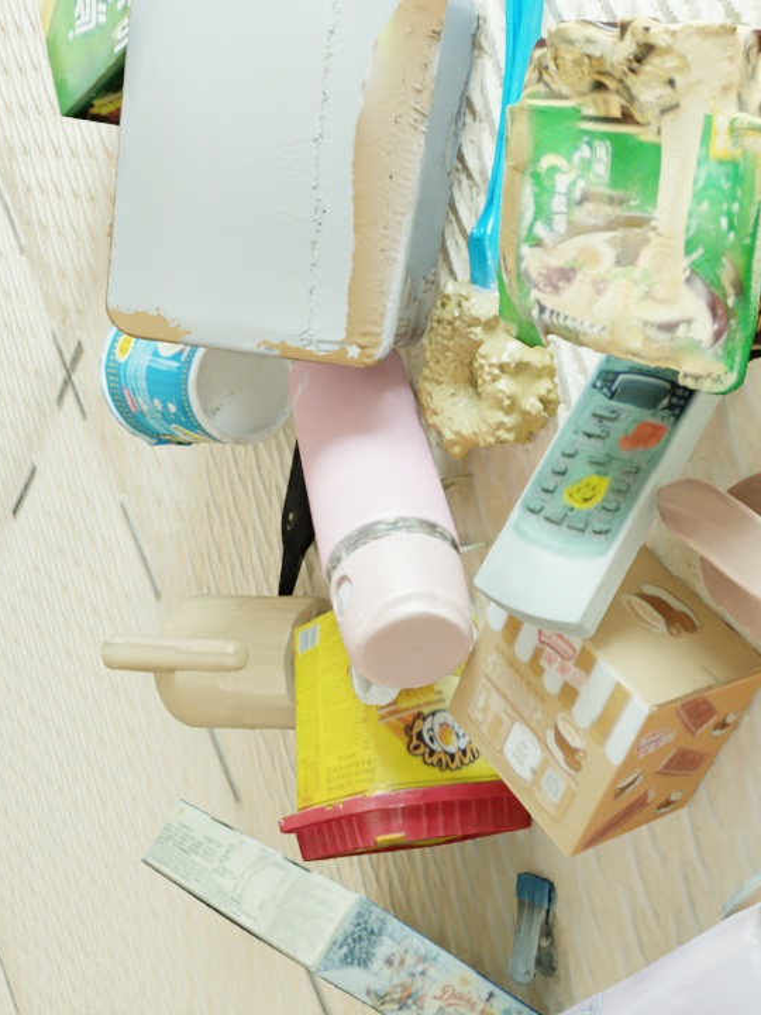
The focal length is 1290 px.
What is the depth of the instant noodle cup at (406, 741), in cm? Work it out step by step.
Edge pixels: (280, 820), (530, 820)
Real size parallel to the image plane ~ 13.1 cm
Size in the image = 530 - 280 = 250 px
Distance = focal length * real size / size in the image = 1290 * 13.1 / 250 = 67.6 cm
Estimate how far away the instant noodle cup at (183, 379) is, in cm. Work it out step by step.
Edge pixels: (102, 380), (289, 415)
Real size parallel to the image plane ~ 11.4 cm
Size in the image = sqrt((289 - 102)**2 + (415 - 380)**2) = 190 px
Distance = focal length * real size / size in the image = 1290 * 11.4 / 190 = 77.4 cm
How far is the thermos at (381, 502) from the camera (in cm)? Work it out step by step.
Edge pixels: (343, 365), (417, 688)
Real size parallel to the image plane ~ 16.3 cm
Size in the image = sqrt((417 - 343)**2 + (688 - 365)**2) = 331 px
Distance = focal length * real size / size in the image = 1290 * 16.3 / 331 = 63.5 cm
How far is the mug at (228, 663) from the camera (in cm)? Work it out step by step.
Edge pixels: (101, 657), (327, 604)
Real size parallel to the image plane ~ 13.7 cm
Size in the image = sqrt((327 - 101)**2 + (657 - 604)**2) = 232 px
Distance = focal length * real size / size in the image = 1290 * 13.7 / 232 = 76.2 cm
